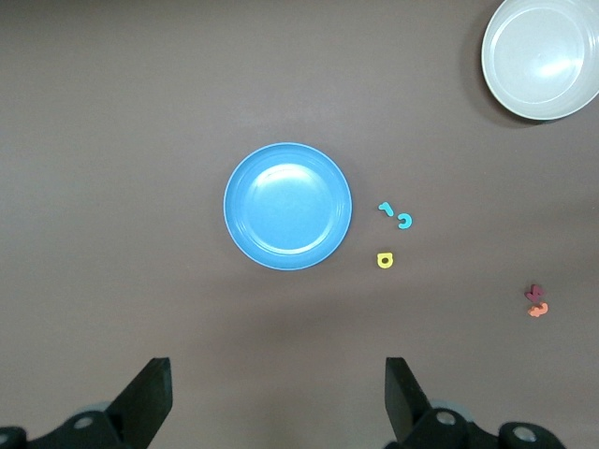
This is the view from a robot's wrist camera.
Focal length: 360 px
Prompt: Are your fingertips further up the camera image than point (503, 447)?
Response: yes

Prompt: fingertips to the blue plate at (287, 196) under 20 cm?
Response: no

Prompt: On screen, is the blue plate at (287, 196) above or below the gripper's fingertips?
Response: above

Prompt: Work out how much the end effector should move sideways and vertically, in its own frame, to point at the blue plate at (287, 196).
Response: left 1.3 cm and up 7.6 cm

